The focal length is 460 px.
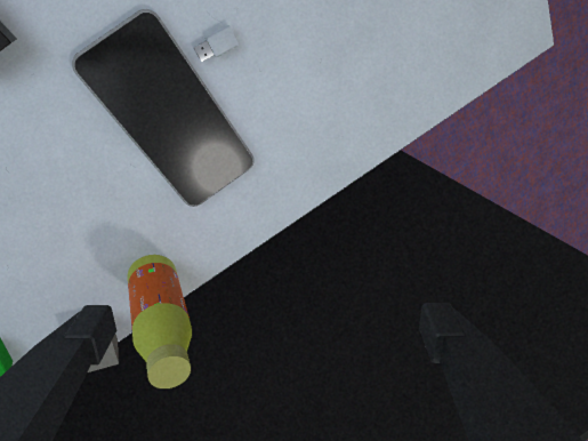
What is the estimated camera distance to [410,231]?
0.90m

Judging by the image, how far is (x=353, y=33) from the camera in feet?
1.33

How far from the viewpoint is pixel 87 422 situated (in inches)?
36.30

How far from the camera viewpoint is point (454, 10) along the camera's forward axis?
431mm

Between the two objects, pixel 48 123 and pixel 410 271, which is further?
pixel 410 271

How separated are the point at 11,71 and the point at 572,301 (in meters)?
0.71

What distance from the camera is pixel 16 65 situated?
32.6cm

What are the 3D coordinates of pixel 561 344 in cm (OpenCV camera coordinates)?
(35.7, 16.5, 61.5)

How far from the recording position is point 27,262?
15.41 inches

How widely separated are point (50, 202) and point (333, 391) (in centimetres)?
51.6

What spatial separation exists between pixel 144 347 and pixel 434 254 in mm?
609

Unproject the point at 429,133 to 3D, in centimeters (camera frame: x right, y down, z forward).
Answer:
(47.1, -30.3, 158.6)

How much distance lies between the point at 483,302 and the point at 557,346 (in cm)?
12.2

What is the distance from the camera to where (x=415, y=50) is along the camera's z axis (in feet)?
1.42

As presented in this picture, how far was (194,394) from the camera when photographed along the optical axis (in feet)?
2.77
